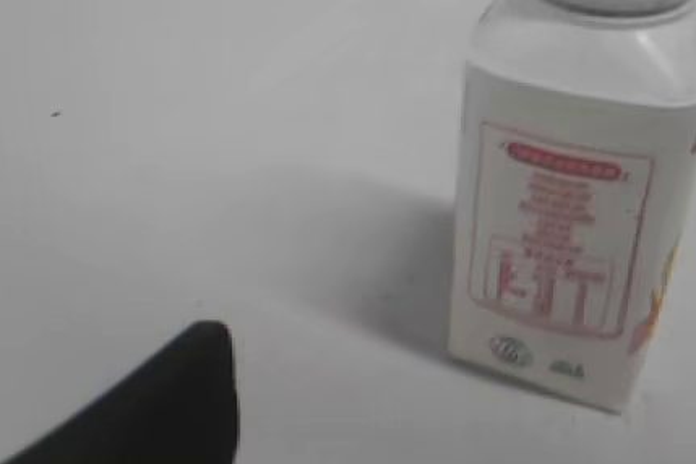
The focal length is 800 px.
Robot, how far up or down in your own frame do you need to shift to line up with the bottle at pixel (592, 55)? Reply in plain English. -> In the end effector frame, the vertical misalignment between the approach axis and the bottle at pixel (592, 55) is 0.03 m up.
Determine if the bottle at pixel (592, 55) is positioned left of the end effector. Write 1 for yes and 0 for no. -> 0
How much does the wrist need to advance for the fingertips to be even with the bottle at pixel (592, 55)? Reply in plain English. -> The forward distance from the fingertips along the approach axis to the bottle at pixel (592, 55) is 0.06 m.
